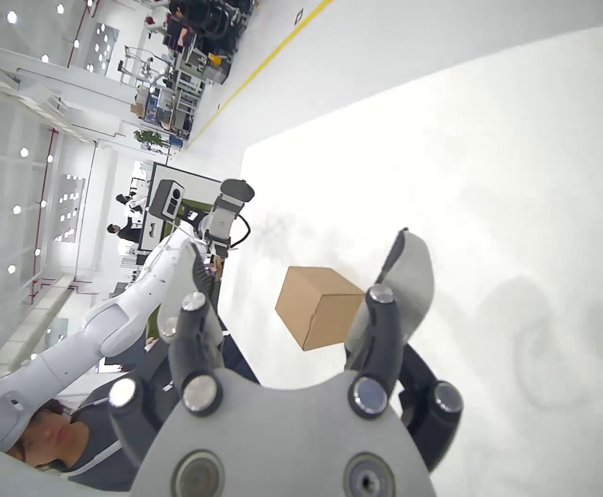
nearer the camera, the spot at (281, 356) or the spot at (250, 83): the spot at (281, 356)
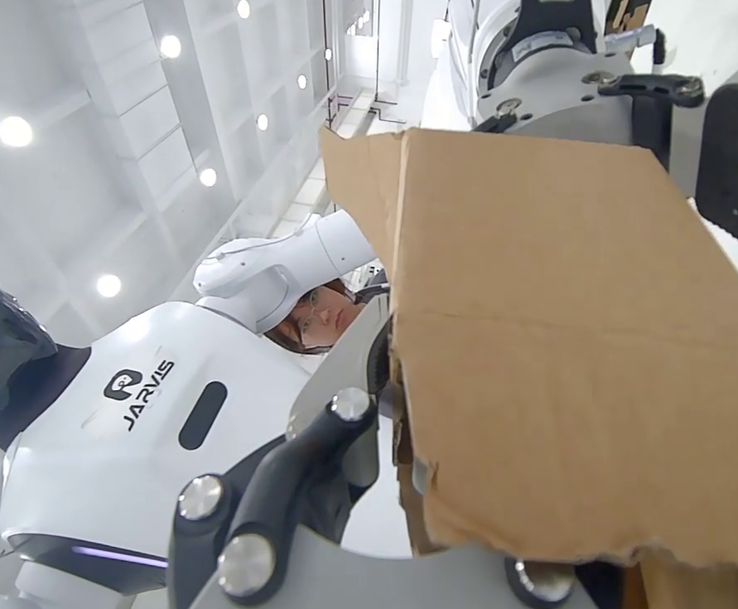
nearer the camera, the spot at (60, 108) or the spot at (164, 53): the spot at (60, 108)
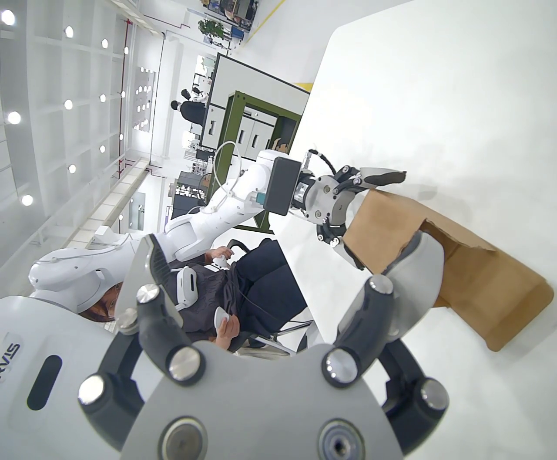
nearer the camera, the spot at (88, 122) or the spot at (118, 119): the spot at (88, 122)
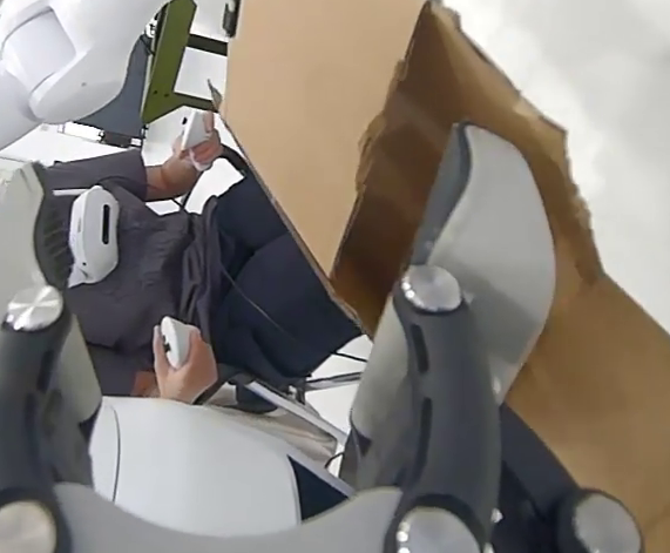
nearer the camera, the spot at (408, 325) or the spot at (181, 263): the spot at (408, 325)
